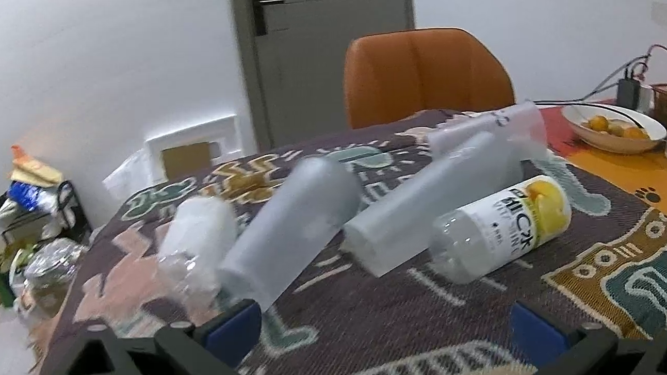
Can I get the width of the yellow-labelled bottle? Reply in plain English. A grasp on the yellow-labelled bottle requires a jaw opening of about 5.9 centimeters.
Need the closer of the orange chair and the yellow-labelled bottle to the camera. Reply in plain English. For the orange chair versus the yellow-labelled bottle, closer to the camera is the yellow-labelled bottle.
